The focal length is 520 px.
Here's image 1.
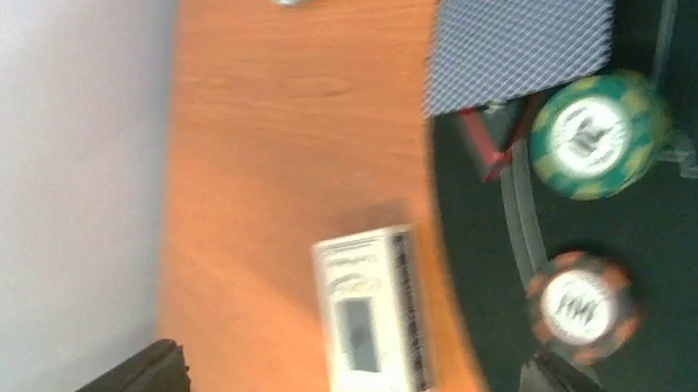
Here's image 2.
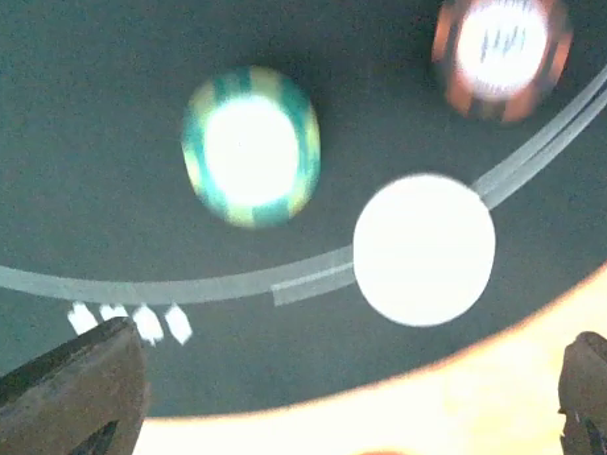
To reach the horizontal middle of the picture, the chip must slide left.
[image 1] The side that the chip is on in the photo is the right.
